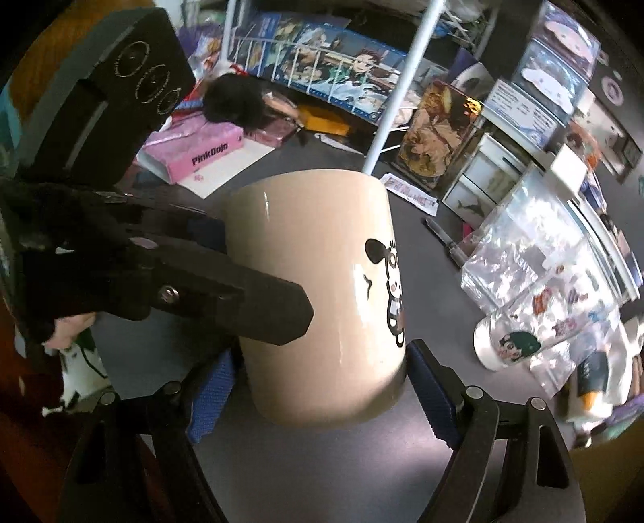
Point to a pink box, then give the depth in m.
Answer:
(201, 149), 0.218 m

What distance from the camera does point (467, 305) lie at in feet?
0.72

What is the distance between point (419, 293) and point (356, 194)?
158 mm

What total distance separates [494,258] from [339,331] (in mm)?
226

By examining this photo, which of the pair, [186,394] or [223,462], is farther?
[223,462]

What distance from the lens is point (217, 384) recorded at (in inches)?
3.19

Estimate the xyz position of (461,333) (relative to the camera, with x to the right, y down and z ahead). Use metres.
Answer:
(0.131, 0.055, 0.200)

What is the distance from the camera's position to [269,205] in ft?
0.27

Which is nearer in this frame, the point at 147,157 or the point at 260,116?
the point at 147,157

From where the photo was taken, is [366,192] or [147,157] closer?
[366,192]

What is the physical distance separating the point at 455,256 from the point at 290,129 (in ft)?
0.87

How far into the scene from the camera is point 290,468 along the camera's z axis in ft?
0.39

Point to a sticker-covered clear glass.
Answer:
[539, 342]

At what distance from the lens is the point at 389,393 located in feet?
0.29

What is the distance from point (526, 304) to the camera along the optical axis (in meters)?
0.14

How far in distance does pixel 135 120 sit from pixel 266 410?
154 millimetres

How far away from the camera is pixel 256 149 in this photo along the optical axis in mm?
278

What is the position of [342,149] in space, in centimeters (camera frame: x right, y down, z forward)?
(3.0, -17.9, 32.3)

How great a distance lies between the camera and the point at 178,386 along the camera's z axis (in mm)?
70

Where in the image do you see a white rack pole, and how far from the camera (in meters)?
(399,89), 0.182 meters
